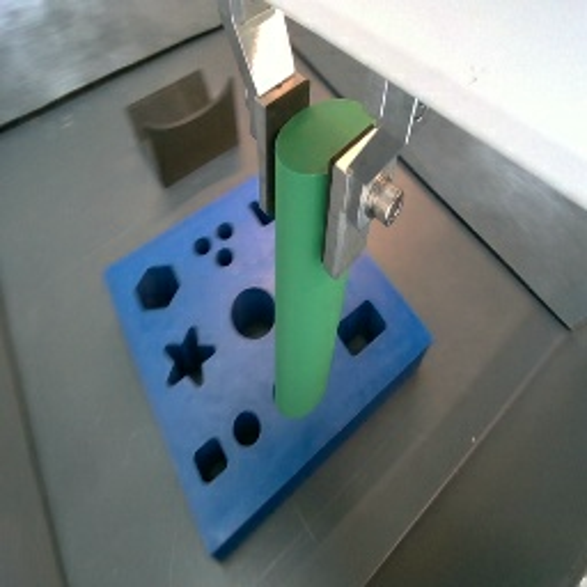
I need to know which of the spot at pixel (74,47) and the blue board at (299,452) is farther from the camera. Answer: The spot at pixel (74,47)
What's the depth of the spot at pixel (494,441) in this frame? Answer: Approximately 12.4 in
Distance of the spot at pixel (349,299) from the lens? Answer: Approximately 13.4 in
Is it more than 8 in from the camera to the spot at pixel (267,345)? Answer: Yes
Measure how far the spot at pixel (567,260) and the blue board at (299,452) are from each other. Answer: Approximately 13.1 in
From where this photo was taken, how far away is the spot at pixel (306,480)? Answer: Approximately 12.6 in
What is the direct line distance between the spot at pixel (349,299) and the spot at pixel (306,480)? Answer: Approximately 5.1 in
